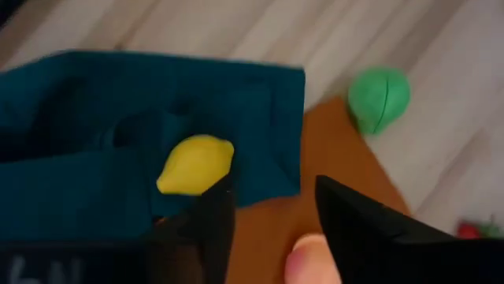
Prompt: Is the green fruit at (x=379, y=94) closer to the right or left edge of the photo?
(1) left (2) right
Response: (2)

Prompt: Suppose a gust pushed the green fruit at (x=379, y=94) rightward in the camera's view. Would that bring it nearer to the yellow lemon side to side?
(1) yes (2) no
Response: (2)

